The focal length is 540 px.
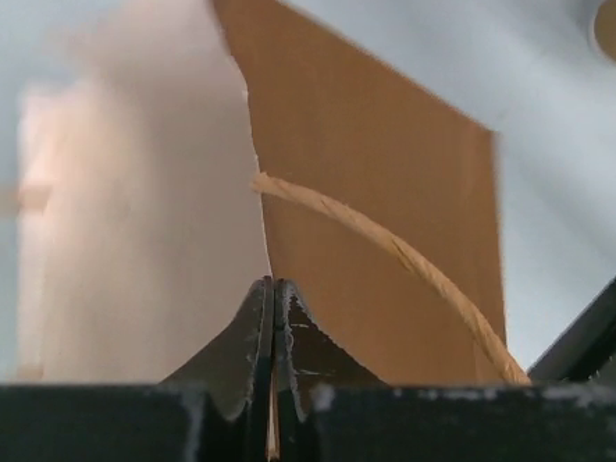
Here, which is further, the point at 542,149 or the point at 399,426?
the point at 542,149

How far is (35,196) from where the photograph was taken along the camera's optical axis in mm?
418

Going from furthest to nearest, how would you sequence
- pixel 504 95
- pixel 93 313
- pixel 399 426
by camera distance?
pixel 504 95
pixel 93 313
pixel 399 426

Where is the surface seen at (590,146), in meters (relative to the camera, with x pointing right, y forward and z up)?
(0.238, 0.469, 0.071)

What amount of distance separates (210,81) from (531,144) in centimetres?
27.2

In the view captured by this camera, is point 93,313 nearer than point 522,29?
Yes

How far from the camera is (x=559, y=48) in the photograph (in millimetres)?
468

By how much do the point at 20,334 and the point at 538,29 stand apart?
49.5cm

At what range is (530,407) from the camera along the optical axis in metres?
0.034

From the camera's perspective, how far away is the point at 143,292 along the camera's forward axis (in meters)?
0.412

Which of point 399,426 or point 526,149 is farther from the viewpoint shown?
point 526,149

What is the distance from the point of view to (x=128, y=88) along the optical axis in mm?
427

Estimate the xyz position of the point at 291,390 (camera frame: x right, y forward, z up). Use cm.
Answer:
(-0.2, 7.6, -2.2)

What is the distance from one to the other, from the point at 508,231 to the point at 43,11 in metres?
0.420

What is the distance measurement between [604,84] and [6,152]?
499 mm

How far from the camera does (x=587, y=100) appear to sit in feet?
1.540

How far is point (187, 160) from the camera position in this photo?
422mm

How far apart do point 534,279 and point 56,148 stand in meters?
0.405

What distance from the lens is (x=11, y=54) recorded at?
419 millimetres

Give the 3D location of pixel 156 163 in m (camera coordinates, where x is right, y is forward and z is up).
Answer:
(-0.120, 0.422, 0.053)

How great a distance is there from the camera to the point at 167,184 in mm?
419

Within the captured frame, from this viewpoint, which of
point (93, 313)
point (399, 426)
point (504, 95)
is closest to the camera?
point (399, 426)

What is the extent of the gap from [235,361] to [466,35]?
438mm
